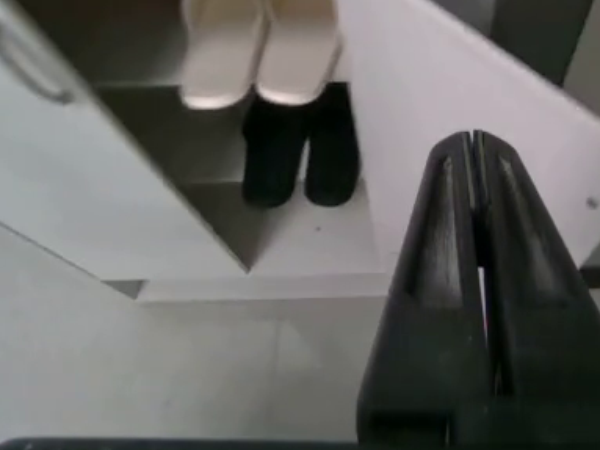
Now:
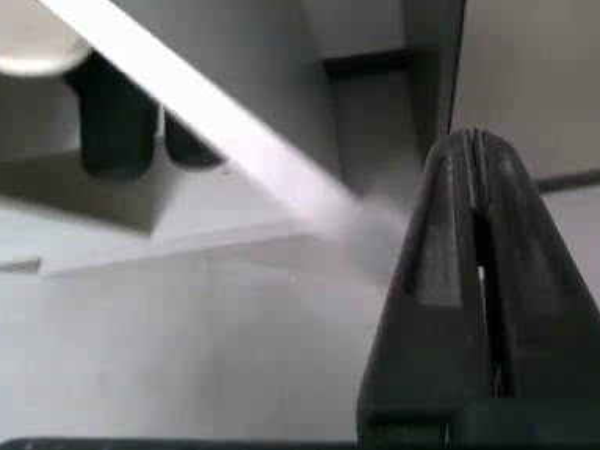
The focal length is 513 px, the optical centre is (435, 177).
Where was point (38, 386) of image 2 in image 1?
[110, 404]
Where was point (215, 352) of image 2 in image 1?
[270, 394]
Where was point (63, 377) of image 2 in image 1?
[133, 398]
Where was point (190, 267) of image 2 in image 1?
[263, 314]
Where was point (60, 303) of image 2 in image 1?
[146, 331]
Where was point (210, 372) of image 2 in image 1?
[263, 413]
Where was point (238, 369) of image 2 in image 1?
[288, 413]
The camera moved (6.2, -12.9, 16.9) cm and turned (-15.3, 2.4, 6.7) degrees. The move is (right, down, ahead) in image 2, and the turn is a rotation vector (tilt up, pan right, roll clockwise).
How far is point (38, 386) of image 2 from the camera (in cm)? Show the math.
In image 1: (110, 404)
Lens distortion: small
Corrected for the turn = (110, 404) rotated by (15.3, -2.4, -6.7) degrees = (128, 292)
Disparity in y = 292 − 386 = -94 px
Pixels from centre = 292 − 177 = 115 px
Depth = (focal length × move down − pixels from centre × move ahead) / disparity = (513 × (-12.9) − 115 × 16.9) / (-94) = (-6617.7 − 1943.5) / (-94) = -8561.2 / (-94) = 91.1 cm
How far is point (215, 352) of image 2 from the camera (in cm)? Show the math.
In image 1: (270, 394)
Lens distortion: small
Corrected for the turn = (270, 394) rotated by (15.3, -2.4, -6.7) degrees = (277, 265)
Disparity in y = 265 − 352 = -87 px
Pixels from centre = 265 − 177 = 88 px
Depth = (focal length × move down − pixels from centre × move ahead) / disparity = (513 × (-12.9) − 88 × 16.9) / (-87) = (-6617.7 − 1487.2) / (-87) = -8104.9 / (-87) = 93.2 cm
